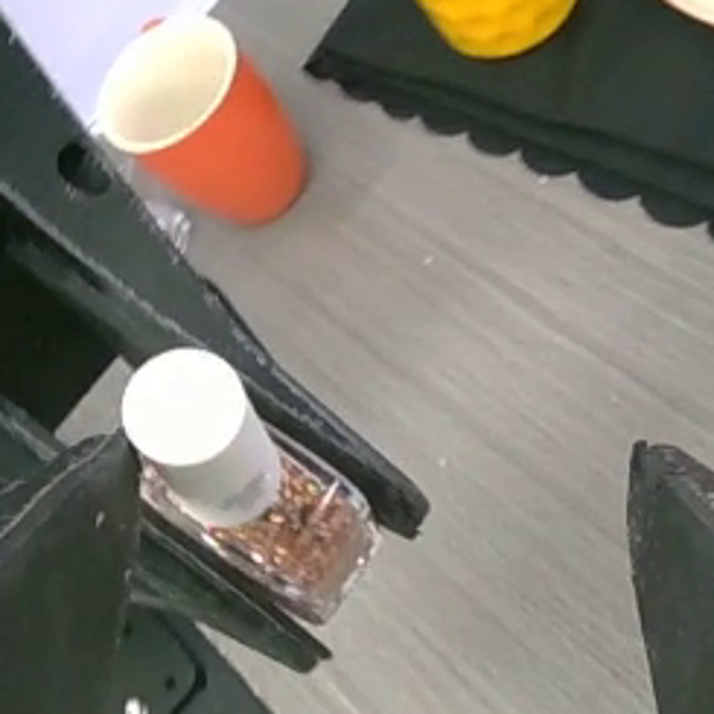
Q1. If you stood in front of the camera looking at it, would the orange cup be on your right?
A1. Yes.

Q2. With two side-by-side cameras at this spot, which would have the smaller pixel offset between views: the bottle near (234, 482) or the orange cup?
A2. The orange cup.

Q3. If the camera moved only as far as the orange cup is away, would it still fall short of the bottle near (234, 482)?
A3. No.

